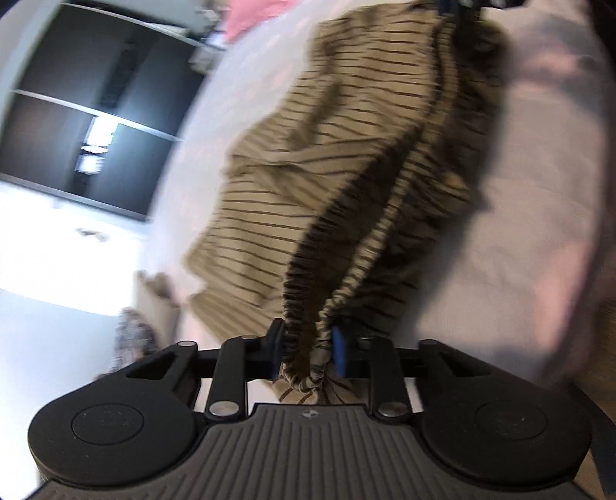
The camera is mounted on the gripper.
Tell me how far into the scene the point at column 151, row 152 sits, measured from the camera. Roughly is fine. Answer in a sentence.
The estimated depth of the point at column 151, row 152 from the camera is 206 cm.
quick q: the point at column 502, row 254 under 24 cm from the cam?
Yes.
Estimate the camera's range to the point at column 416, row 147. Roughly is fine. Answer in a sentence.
The point at column 416, row 147 sits 13 cm from the camera.
